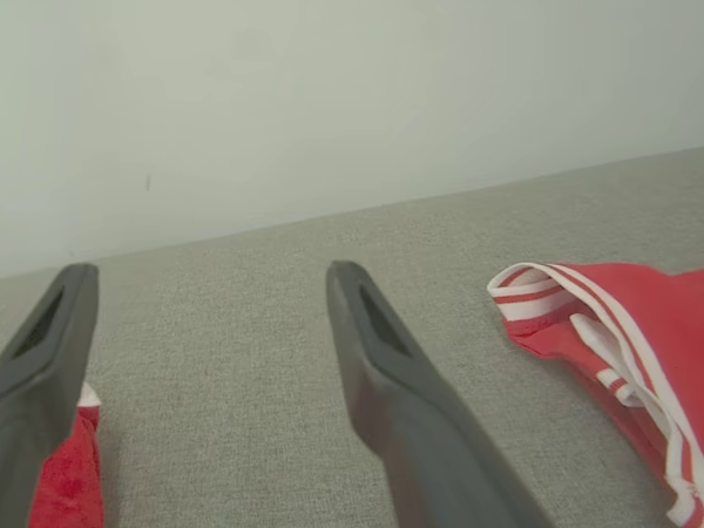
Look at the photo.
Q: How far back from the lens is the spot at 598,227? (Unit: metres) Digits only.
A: 0.387
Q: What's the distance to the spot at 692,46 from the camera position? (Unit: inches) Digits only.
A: 23.5
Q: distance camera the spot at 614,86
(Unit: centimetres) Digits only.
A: 60.6
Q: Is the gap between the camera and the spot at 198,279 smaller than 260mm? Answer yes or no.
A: no
